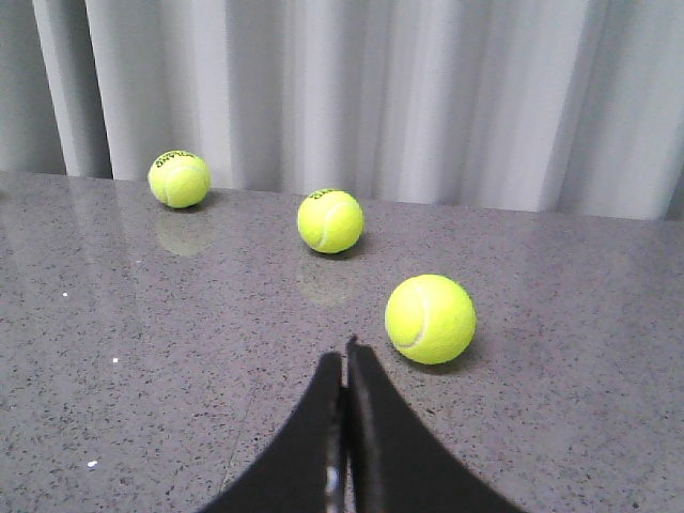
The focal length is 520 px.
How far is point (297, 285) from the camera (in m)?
0.49
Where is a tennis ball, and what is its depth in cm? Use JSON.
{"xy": [431, 320], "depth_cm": 36.6}
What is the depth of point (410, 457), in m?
0.07
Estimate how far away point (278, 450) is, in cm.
7.6
